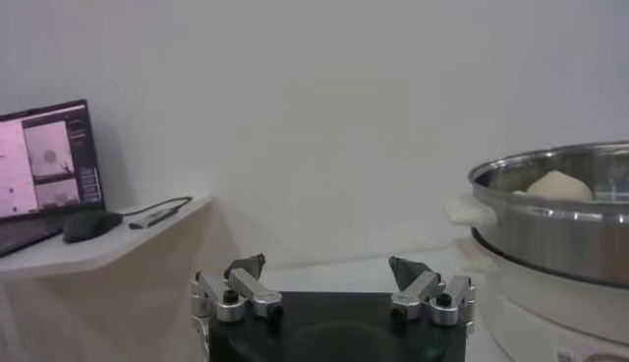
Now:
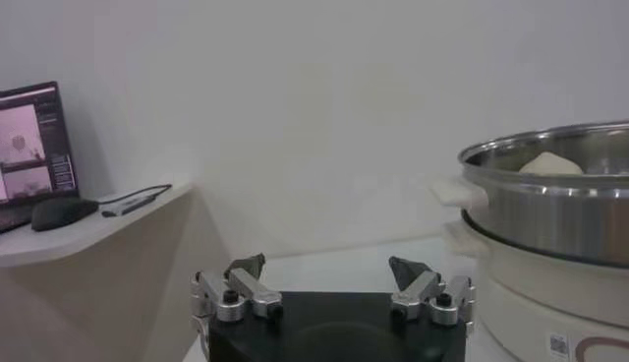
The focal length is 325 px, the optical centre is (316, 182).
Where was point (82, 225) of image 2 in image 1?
[111, 237]
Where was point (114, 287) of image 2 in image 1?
[134, 294]
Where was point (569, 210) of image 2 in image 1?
[575, 232]
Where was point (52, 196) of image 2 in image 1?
[80, 207]
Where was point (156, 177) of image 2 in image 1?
[177, 189]
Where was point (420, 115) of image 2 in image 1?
[431, 131]
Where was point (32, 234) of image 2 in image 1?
[64, 245]
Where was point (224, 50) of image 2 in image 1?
[242, 69]
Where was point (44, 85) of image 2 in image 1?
[75, 102]
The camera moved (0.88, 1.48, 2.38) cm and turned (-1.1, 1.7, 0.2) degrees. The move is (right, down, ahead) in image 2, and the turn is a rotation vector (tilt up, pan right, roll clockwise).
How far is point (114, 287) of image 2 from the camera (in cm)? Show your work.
Match in image 1: (134, 294)
Lens distortion: small
With the camera's turn undone = (134, 294) rotated by (1.1, -1.7, -0.2) degrees = (123, 290)
Disparity in x = 123 - 114 = 9 px, too small to triangulate
Depth by eye ≈ 79.8 cm
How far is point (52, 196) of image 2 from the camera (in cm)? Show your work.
Match in image 1: (80, 207)
Lens distortion: small
With the camera's turn undone = (80, 207) rotated by (1.1, -1.7, -0.2) degrees = (65, 202)
Disparity in x = 65 - 52 = 13 px
Pixels from centre = 65 - 316 = -251 px
Depth = (focal length * move right - pixels from centre * move ahead) / disparity = (325 * 0.88 - (-251) * 2.38) / 13 = (286 - (-597.38)) / 13 = 883.38 / 13 = 68.0 cm
